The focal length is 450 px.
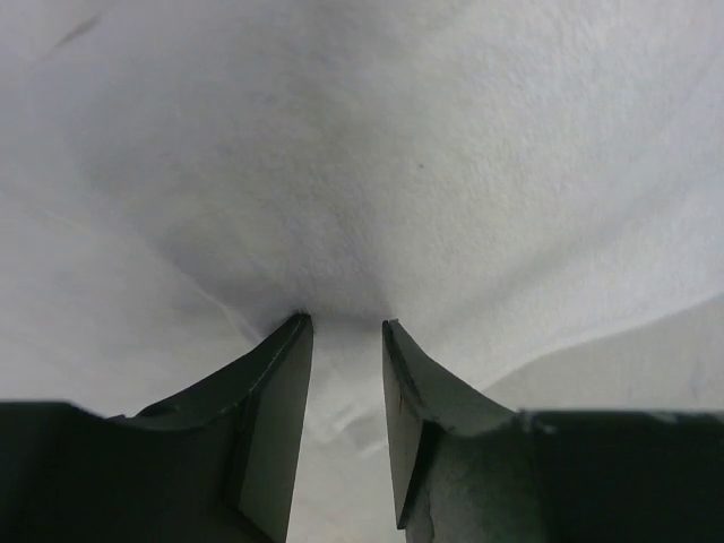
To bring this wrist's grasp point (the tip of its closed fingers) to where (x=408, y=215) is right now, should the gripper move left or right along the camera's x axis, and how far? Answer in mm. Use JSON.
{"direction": "right", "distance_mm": 20}

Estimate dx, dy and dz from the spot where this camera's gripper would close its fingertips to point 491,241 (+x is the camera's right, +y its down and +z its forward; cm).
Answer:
(5.0, -2.9, 0.2)

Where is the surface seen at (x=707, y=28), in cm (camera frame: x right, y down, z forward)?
(9.5, -6.8, 12.0)

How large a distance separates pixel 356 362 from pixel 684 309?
0.168 meters

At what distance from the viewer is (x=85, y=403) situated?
0.149m

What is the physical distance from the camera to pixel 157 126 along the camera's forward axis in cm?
10.0

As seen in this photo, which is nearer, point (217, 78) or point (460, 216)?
point (217, 78)

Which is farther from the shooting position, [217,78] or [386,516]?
[386,516]

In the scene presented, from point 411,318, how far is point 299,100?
0.296 ft

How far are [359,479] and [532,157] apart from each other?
0.188 metres

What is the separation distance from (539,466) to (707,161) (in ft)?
0.566

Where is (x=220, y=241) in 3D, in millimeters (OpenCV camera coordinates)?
(-39, -10, 123)

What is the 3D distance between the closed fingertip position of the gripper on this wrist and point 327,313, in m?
0.008

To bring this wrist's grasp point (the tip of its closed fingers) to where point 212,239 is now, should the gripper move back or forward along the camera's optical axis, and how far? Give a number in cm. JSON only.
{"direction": "back", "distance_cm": 2.7}

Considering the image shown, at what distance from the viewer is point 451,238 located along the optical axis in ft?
0.477

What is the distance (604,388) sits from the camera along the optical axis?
0.250 m

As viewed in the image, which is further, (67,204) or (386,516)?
(386,516)

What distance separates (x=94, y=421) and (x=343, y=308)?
11.8 centimetres

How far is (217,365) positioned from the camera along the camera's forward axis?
155 mm

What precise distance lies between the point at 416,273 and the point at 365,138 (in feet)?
0.175

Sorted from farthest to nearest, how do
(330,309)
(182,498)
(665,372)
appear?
(665,372) > (330,309) > (182,498)

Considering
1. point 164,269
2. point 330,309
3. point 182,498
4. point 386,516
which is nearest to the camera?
point 182,498

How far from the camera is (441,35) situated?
0.104m

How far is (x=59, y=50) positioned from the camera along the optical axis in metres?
0.086

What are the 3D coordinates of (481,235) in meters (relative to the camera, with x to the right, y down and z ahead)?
(0.040, -0.014, 0.148)

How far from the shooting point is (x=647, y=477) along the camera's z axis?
0.030 m

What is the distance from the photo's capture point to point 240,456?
6.5 centimetres
